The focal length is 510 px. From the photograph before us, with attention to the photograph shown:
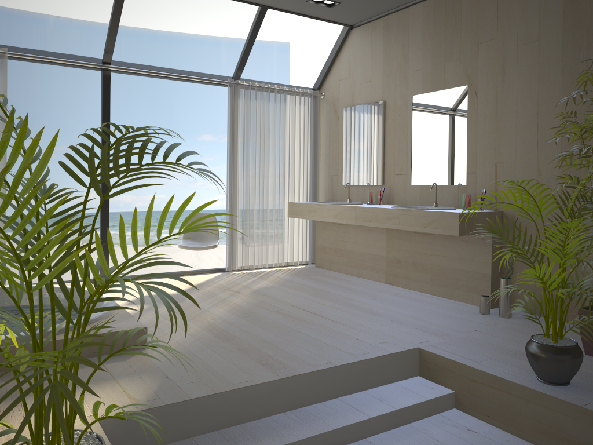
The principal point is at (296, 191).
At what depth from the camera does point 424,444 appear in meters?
2.44

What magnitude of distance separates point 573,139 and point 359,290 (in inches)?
89.3

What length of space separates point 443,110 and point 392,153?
2.40ft

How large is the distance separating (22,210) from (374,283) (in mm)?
4305

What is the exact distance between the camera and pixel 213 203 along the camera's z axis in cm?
1581

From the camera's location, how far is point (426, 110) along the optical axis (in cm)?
482

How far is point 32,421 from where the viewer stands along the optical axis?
2.06m

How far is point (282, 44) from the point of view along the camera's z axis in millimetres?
16279

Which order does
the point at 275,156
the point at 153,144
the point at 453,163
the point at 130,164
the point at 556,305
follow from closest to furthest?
the point at 130,164 < the point at 556,305 < the point at 453,163 < the point at 275,156 < the point at 153,144

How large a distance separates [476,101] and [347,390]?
2726 millimetres

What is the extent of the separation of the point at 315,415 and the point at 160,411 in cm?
77

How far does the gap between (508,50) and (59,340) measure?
3.78m

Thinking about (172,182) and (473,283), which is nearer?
(473,283)

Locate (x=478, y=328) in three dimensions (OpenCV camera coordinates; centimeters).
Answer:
(125, 93, 351)

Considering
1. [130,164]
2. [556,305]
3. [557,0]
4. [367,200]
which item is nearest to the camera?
[130,164]

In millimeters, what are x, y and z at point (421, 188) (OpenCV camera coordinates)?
(1185, -30, 4866)

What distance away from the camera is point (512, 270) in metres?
3.81

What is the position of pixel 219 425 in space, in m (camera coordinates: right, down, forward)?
(-0.35, 1.08, 2.36)

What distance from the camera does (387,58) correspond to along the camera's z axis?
5257 mm

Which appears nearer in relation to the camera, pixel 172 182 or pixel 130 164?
pixel 130 164

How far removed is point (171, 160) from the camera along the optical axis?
1540 cm

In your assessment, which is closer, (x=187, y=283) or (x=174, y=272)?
(x=187, y=283)

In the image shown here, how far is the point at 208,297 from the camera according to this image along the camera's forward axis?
436 cm
